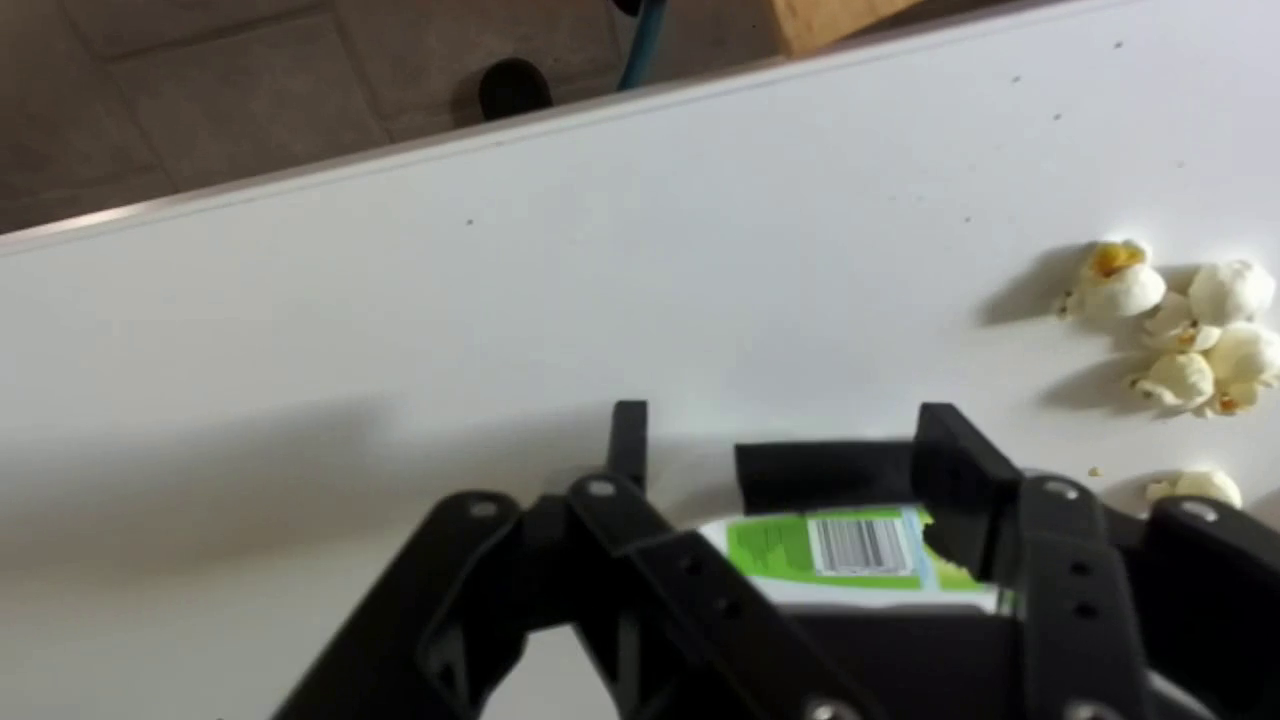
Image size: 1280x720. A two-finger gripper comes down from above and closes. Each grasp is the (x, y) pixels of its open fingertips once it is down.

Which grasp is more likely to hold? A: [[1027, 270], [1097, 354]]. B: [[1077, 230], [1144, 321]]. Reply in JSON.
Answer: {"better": "B", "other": "slips"}

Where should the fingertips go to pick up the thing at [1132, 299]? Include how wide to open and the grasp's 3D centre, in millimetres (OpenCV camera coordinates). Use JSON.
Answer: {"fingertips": [[1045, 210], [1169, 342]], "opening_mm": 54, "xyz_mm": [114, -20, 179]}

